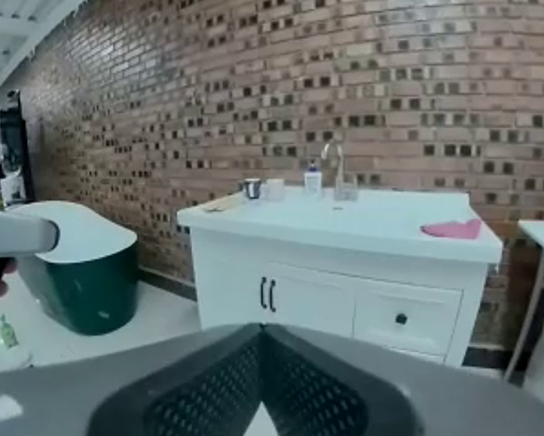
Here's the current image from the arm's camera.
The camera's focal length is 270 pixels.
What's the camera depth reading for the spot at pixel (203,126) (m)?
About 1.45 m.
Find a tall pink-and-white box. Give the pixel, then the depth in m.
I can't see the tall pink-and-white box here.
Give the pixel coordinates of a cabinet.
(347,301)
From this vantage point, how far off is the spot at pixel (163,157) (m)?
About 1.66 m.
